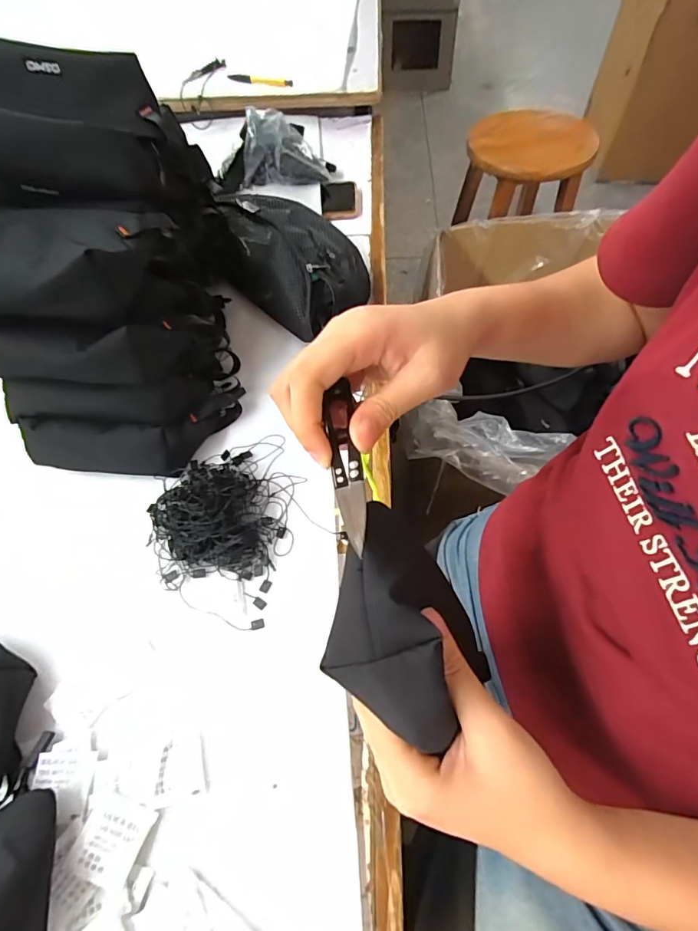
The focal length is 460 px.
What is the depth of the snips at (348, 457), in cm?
22.5
